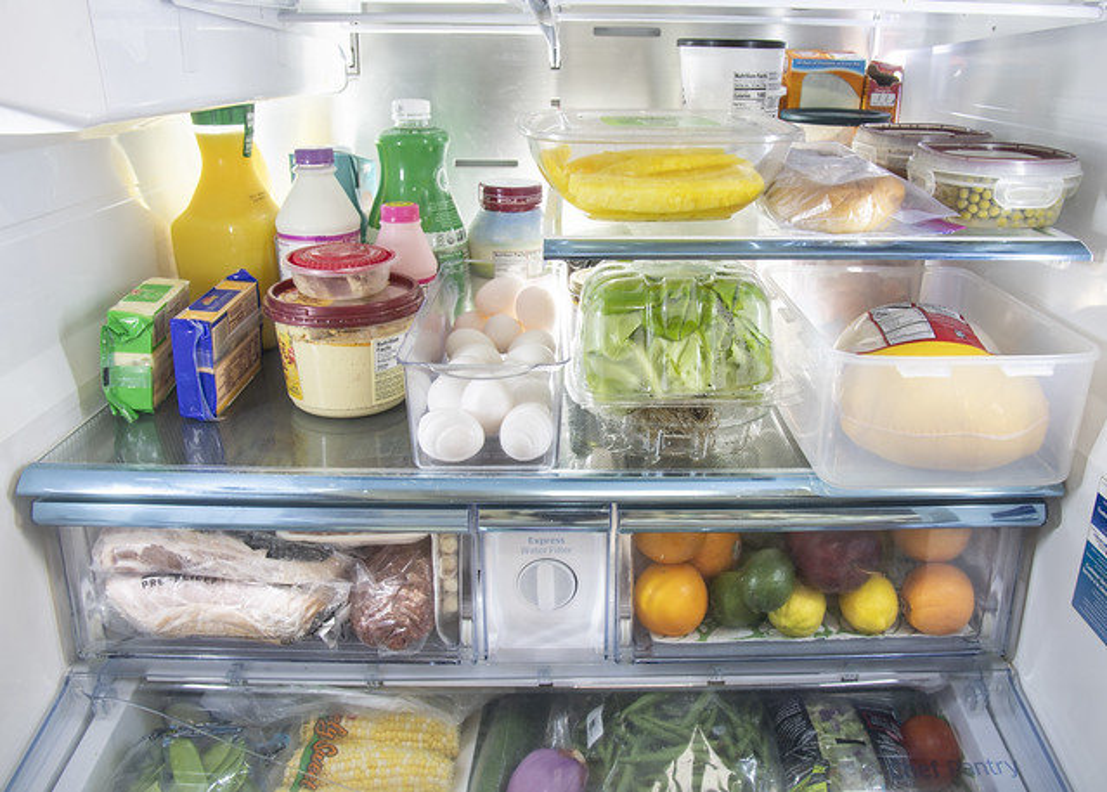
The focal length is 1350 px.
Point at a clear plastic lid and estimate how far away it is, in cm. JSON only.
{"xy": [657, 127], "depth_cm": 111.8}
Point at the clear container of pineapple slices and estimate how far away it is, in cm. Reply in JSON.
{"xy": [657, 162], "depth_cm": 107.6}
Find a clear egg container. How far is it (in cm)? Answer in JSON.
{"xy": [487, 375], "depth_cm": 111.4}
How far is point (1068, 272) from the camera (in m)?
1.143
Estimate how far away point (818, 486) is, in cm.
112.8
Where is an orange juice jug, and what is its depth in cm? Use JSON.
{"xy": [227, 208], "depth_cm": 133.8}
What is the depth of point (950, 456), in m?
1.094
